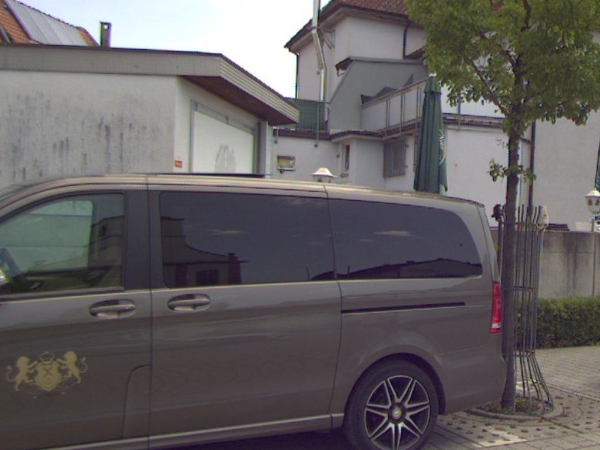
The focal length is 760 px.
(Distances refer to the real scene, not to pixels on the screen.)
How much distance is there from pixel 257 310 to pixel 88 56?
17.3ft

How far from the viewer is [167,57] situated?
9.51 metres

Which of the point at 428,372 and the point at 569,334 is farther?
the point at 569,334

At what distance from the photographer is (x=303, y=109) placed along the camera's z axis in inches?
972

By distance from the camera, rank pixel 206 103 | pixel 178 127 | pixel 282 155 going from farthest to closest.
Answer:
pixel 282 155
pixel 206 103
pixel 178 127

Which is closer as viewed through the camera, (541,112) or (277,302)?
(277,302)

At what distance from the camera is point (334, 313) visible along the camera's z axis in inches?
200

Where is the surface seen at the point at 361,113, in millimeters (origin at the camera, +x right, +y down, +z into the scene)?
(2010, -3445, 24724)

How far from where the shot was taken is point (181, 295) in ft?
15.7

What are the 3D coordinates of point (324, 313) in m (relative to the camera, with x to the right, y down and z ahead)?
(0.17, 0.57, 5.10)

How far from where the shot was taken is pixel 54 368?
455 centimetres

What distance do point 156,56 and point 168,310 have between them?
535 centimetres

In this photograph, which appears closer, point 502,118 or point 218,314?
point 218,314

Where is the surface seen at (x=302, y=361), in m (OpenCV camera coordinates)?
(0.03, 0.86, 5.05)

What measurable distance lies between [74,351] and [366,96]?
20208 millimetres

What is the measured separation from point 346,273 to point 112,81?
520cm

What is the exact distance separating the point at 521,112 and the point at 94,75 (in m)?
5.03

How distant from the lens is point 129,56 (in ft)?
30.7

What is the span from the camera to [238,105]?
1198 centimetres

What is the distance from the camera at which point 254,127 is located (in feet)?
41.2

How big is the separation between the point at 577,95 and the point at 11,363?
4.75 meters

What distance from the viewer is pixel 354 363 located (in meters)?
5.25

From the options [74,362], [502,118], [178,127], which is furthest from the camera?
[178,127]
